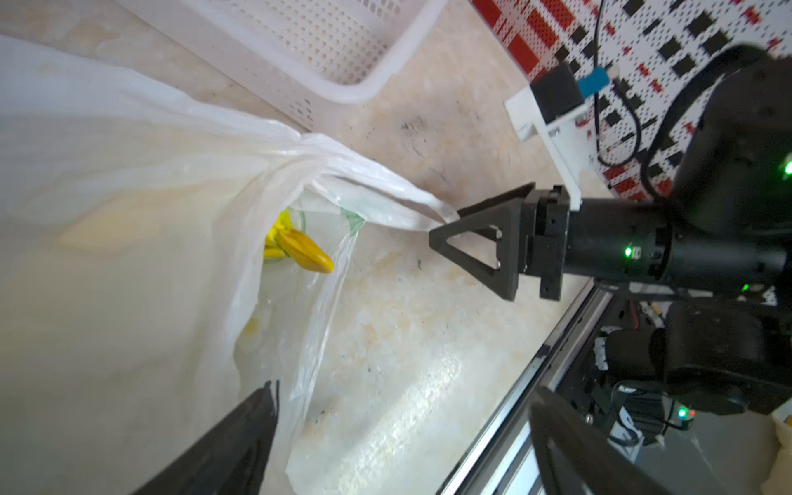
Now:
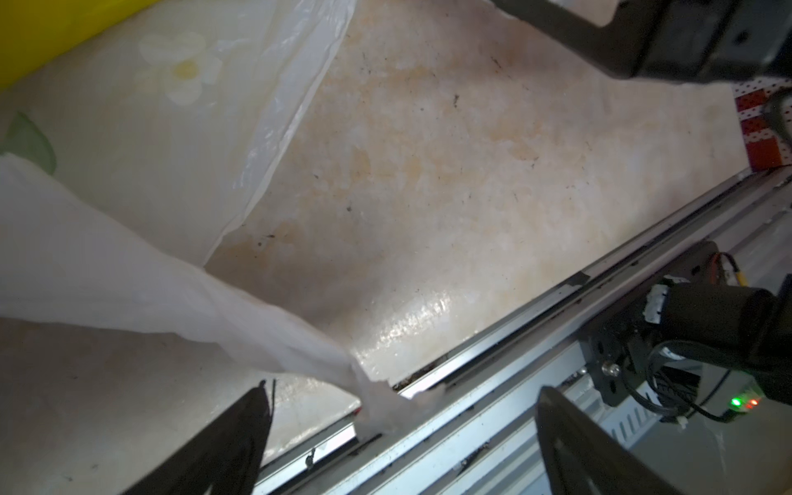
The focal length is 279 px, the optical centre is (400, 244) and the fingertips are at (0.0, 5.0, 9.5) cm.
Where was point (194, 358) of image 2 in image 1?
out of view
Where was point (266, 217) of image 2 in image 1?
[316, 400]
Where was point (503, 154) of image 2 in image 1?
[460, 286]
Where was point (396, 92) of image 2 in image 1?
[380, 275]
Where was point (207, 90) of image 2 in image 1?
[265, 335]
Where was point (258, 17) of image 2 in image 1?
[288, 272]
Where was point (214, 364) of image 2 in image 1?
out of view
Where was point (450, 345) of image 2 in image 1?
[466, 444]
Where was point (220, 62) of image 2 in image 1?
[270, 311]
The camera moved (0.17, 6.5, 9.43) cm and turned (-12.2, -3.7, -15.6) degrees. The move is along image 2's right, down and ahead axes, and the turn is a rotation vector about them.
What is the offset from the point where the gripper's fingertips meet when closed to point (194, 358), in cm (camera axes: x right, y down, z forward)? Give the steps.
Match in image 1: out of view, so can't triangulate
Depth by eye: about 15.3 cm
Right of the camera: about -11.4 cm
Down from the camera: about 5.9 cm
From the fingertips = (right, down, depth) - fingertips = (-11.4, 5.9, 15.3) - (0.0, 5.0, 9.5) = (-11.4, 0.9, 5.8) cm
Would the fingertips close on that exact spot? no
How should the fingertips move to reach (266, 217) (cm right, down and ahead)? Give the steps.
Match in image 1: (316, 400)
Lens distortion: small, but non-square pixels can throw off triangulation
Depth by eye: about 16.6 cm
Right of the camera = (x - centre x) * depth / focal length = (266 - 400) * 16.6 / 279 = -8.0 cm
Down from the camera = (y - centre y) * depth / focal length = (217 - 244) * 16.6 / 279 = -1.6 cm
From the fingertips = (right, down, depth) - fingertips = (-8.0, -1.6, 16.6) - (0.0, 5.0, 9.5) = (-8.0, -6.6, 7.1) cm
Would the fingertips close on that exact spot? no
